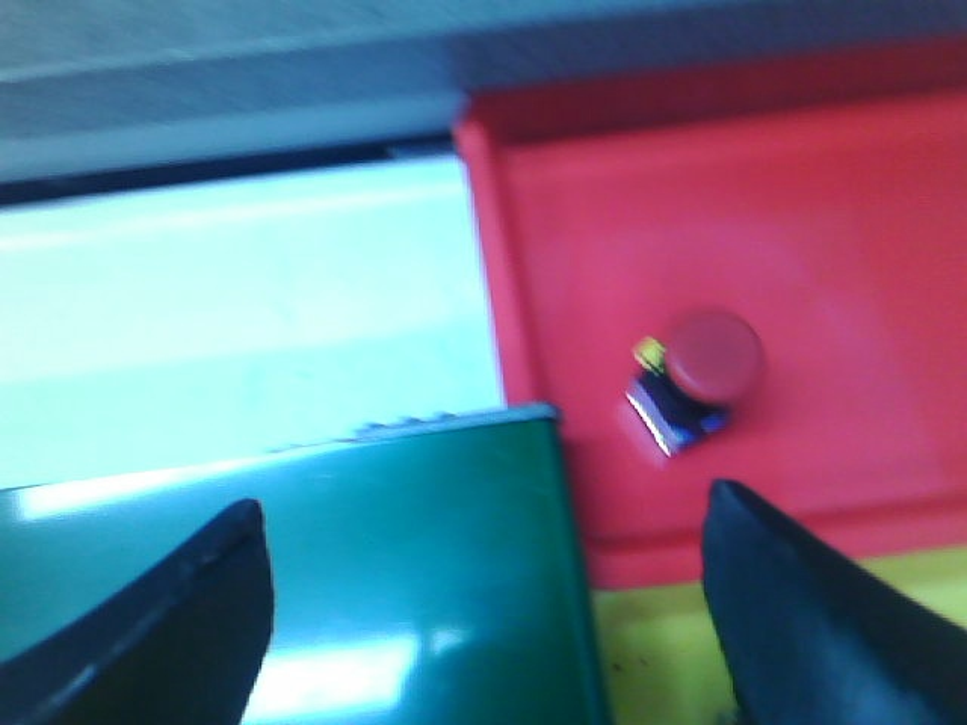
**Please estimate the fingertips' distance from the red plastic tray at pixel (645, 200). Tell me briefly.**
My estimate: 12.7 inches.

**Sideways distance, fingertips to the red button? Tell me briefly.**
About 3.4 inches to the right, I think.

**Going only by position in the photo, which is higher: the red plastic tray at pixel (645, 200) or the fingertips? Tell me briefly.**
In the photo, the red plastic tray at pixel (645, 200) appears higher than the fingertips.

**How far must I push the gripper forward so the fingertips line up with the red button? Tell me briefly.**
6.8 inches along the approach axis.

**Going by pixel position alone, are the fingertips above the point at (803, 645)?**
Yes.

